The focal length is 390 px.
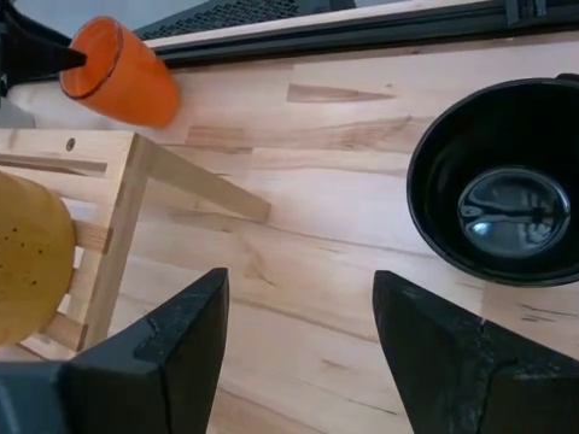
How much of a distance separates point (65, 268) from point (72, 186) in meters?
0.054

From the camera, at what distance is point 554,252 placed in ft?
0.850

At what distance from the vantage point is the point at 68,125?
562mm

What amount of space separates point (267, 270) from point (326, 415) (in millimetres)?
129

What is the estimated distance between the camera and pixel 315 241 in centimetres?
34.5

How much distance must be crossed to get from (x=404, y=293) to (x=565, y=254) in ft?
0.696

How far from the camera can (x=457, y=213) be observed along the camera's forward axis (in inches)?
11.52

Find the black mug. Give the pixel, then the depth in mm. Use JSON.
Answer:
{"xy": [528, 181], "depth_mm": 280}

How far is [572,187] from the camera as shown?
263 millimetres

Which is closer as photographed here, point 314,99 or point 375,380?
point 375,380

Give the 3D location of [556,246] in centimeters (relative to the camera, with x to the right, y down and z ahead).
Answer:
(17.3, 1.9, 26.3)

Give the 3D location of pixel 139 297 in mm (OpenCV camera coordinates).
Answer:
(-168, 90, 425)

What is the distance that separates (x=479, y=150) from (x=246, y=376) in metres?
0.260

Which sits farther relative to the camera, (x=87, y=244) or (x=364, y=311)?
(x=364, y=311)

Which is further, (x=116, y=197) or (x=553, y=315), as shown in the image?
(x=553, y=315)

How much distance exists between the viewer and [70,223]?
21.7 centimetres

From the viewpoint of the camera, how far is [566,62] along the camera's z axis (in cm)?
29.4

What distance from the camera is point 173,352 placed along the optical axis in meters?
0.061
